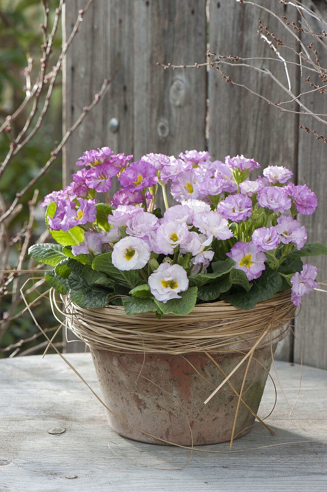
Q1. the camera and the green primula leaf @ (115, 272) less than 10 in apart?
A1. No.

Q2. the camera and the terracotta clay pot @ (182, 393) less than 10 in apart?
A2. No.

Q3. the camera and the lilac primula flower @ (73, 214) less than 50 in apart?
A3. Yes.

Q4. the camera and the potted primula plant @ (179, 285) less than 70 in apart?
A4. Yes.

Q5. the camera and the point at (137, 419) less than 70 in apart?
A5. Yes.

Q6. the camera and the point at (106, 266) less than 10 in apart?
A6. No.

